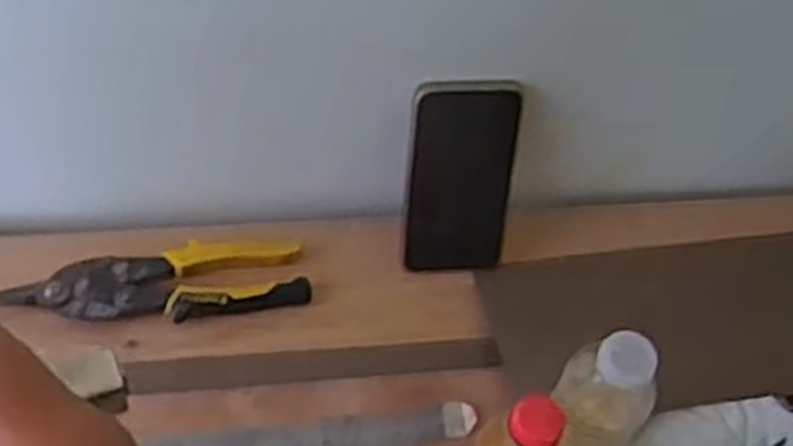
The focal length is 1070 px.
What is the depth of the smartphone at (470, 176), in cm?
80.5
